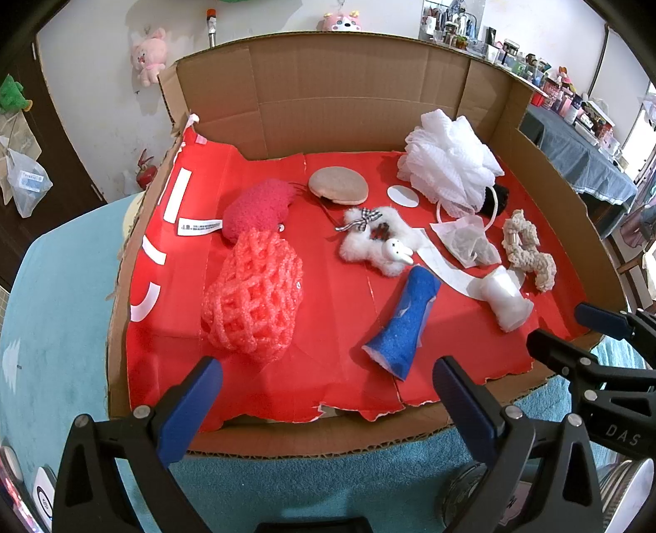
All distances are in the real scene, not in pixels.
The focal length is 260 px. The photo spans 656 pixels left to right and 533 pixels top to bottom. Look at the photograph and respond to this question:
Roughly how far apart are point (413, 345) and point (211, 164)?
22.6cm

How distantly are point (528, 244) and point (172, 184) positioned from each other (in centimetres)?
31.3

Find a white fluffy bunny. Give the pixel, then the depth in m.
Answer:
(381,242), 0.174 m

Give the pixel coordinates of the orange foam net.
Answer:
(252,296)

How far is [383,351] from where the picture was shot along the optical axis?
0.130 m

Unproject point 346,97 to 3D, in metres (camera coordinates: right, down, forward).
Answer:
(0.018, -0.166, 0.210)

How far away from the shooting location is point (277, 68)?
17.4 centimetres

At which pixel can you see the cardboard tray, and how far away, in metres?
[351, 92], 0.206 metres

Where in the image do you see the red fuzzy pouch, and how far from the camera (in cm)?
(258, 209), 17.8 cm

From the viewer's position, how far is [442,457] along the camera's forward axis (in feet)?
0.378

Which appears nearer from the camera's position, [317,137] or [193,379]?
[193,379]

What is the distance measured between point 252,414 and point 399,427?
0.079 m

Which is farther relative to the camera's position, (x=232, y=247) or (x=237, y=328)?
(x=232, y=247)

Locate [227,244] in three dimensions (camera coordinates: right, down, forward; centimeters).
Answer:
(-7.5, -1.7, 17.9)

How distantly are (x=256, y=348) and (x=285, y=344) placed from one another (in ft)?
0.060

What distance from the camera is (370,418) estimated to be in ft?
0.354

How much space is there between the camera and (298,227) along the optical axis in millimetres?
205

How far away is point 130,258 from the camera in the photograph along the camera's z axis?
115 millimetres

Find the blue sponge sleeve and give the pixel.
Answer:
[406,321]

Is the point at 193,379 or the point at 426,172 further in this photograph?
the point at 426,172

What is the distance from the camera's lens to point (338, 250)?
19.2 centimetres

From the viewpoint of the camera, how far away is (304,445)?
0.095 metres

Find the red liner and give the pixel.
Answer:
(326, 313)
